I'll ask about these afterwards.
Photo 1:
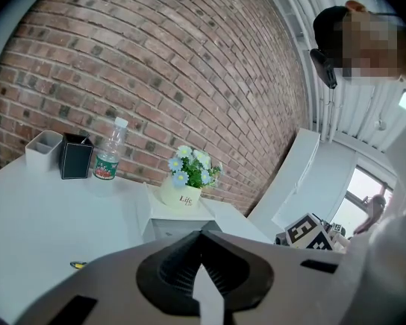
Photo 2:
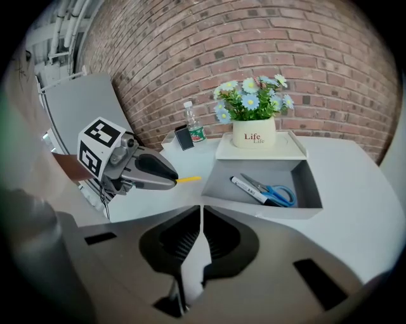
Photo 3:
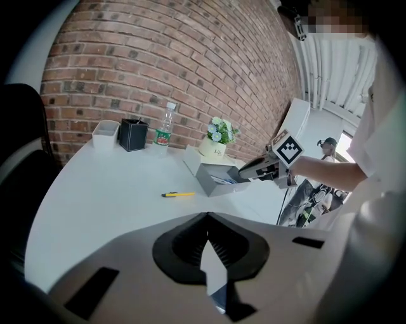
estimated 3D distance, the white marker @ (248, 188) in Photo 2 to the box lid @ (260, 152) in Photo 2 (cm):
9.9
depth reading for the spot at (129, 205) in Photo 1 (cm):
29.2
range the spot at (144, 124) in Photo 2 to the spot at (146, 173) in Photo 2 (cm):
74.3
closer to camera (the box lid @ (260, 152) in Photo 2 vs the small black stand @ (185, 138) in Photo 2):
box lid
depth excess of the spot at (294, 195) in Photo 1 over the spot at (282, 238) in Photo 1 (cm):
165.1
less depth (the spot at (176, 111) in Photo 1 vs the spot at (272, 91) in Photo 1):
spot at (176, 111) in Photo 1
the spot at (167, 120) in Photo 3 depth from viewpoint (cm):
33.2
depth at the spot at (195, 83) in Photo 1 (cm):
44.6
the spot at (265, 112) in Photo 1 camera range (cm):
77.1
